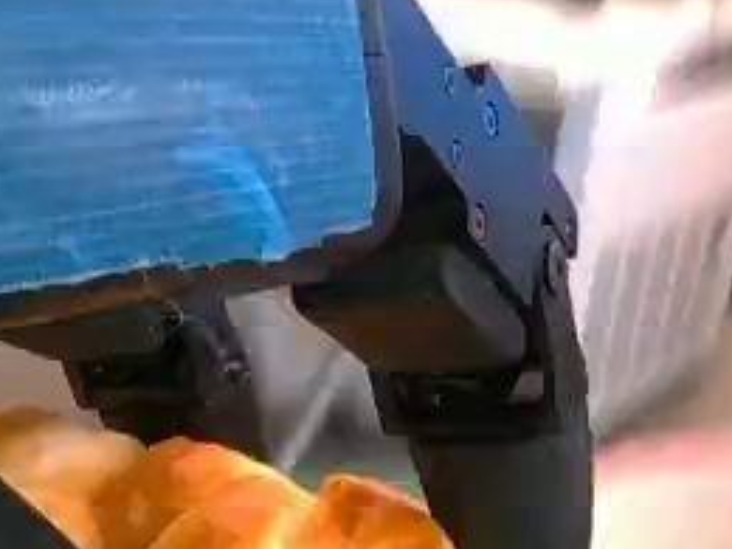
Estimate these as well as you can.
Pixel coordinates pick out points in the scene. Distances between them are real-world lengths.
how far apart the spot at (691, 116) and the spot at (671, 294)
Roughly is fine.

1 ft

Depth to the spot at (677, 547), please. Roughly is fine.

1 ft

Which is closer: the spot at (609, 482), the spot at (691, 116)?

the spot at (609, 482)

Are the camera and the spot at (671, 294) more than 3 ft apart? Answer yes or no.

yes

